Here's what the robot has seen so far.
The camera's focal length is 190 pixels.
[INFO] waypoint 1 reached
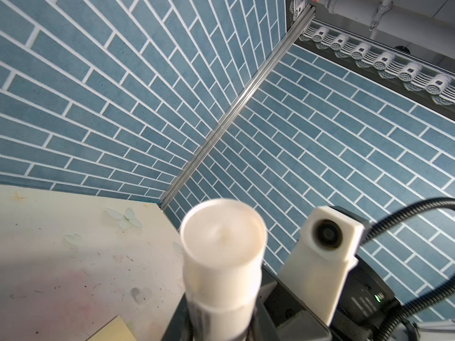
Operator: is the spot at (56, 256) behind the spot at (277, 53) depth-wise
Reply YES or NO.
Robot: NO.
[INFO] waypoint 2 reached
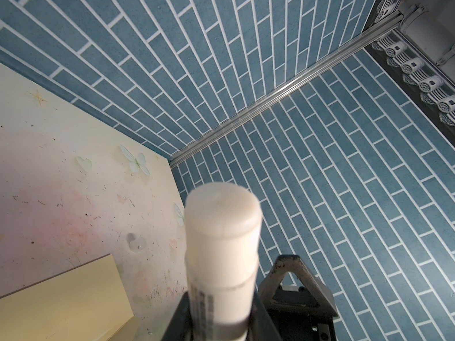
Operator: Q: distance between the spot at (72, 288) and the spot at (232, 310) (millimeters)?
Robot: 319 mm.
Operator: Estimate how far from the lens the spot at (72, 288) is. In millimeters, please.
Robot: 254 mm.
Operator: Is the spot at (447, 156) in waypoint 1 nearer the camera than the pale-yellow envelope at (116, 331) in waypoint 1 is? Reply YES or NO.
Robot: NO.
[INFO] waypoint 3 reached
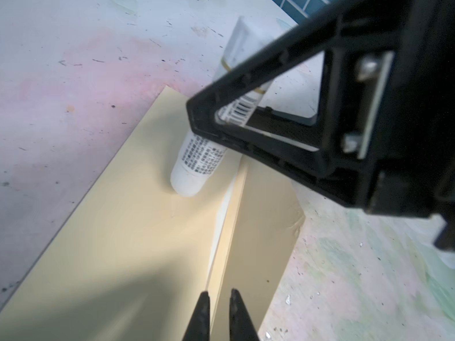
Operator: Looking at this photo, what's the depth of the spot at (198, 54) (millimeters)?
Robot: 274 mm.
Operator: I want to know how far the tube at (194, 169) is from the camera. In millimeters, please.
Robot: 114 mm.
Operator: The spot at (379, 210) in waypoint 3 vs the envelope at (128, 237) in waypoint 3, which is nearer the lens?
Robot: The spot at (379, 210) in waypoint 3.
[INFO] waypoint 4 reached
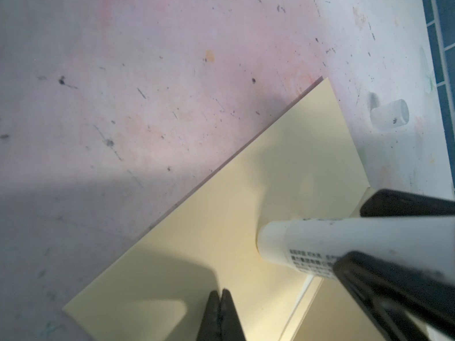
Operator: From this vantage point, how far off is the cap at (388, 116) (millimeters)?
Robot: 215 mm.
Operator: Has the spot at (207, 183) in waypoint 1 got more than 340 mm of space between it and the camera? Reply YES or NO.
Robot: YES.
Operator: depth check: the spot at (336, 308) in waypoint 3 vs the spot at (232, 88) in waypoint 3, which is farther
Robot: The spot at (336, 308) in waypoint 3.
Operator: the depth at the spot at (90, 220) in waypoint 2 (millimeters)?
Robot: 333 mm.
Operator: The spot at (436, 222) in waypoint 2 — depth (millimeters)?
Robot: 573 mm.
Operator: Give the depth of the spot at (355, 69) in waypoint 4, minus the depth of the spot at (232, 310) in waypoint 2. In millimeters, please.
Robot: 161 mm.
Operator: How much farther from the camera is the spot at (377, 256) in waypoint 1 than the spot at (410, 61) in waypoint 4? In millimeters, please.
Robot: 246 mm.
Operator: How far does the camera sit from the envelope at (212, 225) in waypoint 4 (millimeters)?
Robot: 99 mm.
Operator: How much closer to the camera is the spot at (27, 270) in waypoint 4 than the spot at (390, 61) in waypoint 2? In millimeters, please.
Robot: 658 mm.
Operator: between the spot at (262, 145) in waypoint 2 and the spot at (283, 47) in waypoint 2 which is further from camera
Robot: The spot at (262, 145) in waypoint 2.
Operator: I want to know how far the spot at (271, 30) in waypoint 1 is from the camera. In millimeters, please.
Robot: 734 mm.
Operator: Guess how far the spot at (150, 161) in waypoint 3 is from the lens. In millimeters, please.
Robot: 163 mm.
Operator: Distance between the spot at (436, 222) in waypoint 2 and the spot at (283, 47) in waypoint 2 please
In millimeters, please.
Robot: 650 mm.
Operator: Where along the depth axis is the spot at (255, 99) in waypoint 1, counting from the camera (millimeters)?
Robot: 820 mm.
